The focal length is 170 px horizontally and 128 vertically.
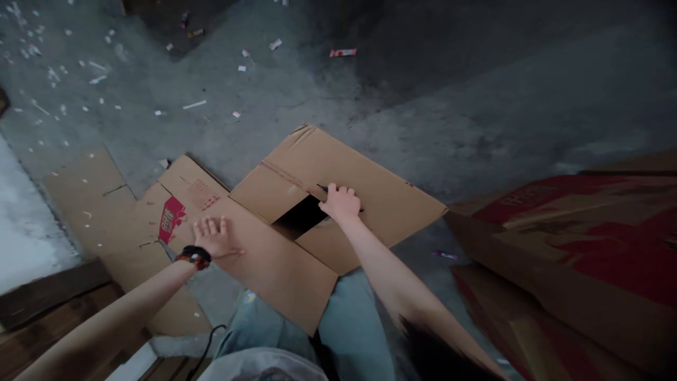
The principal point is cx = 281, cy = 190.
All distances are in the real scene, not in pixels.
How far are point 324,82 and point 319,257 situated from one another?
3.416 feet

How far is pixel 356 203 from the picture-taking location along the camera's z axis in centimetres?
39.6

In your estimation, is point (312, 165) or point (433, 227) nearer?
point (312, 165)

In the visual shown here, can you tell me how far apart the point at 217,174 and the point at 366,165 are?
92.6 cm

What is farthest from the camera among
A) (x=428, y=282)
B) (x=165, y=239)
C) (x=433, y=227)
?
(x=165, y=239)

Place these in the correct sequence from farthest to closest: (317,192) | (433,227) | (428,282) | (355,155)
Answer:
(428,282) → (433,227) → (317,192) → (355,155)

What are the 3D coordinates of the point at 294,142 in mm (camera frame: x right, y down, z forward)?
(34, -171, 447)

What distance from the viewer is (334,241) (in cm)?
48.1

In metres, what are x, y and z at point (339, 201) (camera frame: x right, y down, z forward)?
(0.137, 0.036, 0.397)

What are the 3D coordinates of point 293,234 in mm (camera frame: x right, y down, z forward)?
(38, 195, 549)

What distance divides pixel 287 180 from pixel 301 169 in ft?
0.190

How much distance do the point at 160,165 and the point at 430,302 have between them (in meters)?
1.493

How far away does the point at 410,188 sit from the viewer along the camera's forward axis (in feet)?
1.304

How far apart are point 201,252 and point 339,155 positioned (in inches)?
17.00

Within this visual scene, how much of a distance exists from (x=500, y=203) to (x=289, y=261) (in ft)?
2.951

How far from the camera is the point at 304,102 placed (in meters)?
0.878

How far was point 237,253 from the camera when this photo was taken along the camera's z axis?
1.383ft

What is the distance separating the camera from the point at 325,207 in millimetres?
427

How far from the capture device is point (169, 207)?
4.105 ft

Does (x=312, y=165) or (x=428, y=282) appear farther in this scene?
(x=428, y=282)

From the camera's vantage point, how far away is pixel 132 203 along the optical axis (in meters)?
1.367

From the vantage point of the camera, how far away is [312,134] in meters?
0.433

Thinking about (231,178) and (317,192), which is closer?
(317,192)
